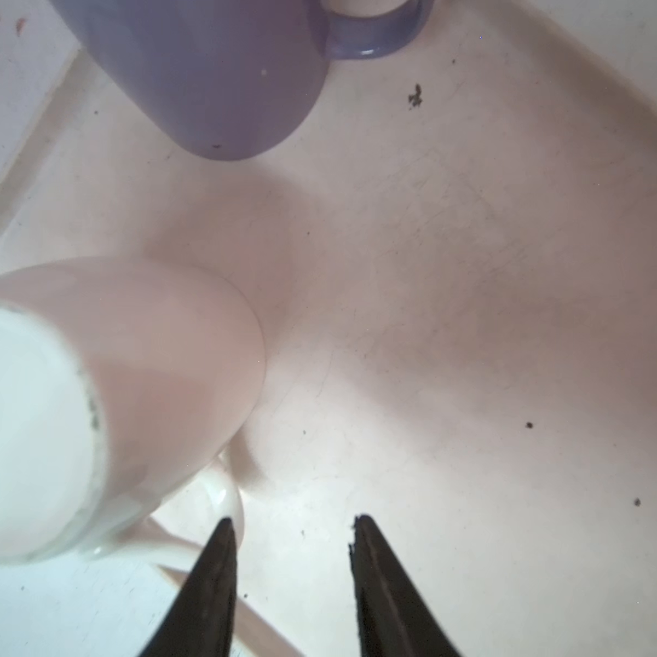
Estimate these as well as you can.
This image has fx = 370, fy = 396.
> I want to know the distance between the gripper fingertips and the white mug seen at (67, 391).
6.2 cm
> From the tips of the fingers, how far is it to the purple mug seen at (220, 67)?
12.3 cm
